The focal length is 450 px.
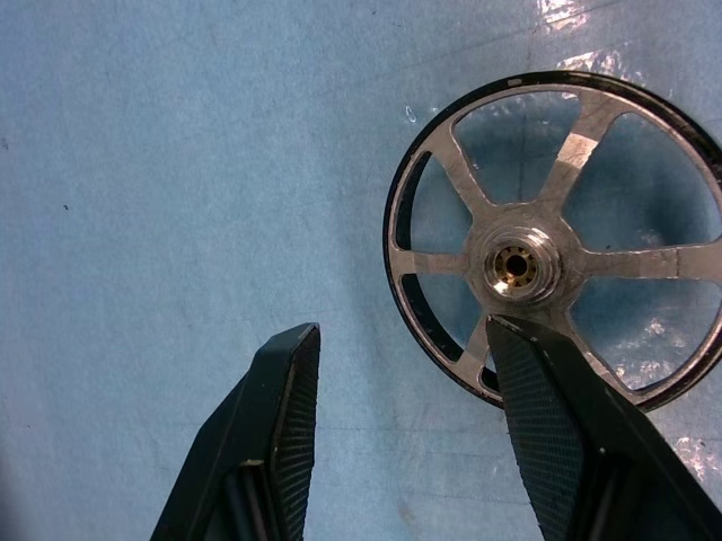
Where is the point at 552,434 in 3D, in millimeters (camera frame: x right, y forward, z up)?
(31, 72, -26)

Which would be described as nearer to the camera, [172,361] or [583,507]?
[583,507]

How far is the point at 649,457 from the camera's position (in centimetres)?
6.1

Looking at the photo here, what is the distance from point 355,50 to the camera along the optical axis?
13.9 centimetres

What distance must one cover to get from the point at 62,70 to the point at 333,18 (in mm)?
143

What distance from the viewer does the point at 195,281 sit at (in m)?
0.186

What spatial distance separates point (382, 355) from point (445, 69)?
94mm

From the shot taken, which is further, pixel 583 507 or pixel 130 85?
pixel 130 85

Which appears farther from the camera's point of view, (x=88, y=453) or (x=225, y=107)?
(x=88, y=453)

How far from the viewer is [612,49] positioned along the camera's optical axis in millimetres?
113

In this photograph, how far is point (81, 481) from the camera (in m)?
0.253

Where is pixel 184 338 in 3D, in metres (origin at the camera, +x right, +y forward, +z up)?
(-0.079, 0.195, -0.027)

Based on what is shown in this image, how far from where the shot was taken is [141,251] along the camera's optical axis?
19.6 centimetres

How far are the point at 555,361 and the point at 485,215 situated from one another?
1.77 inches

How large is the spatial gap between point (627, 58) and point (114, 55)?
0.192m

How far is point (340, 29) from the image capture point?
14.0 centimetres

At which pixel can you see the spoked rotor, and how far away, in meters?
(558, 241), 0.102 meters

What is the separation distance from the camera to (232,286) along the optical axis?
0.178 meters
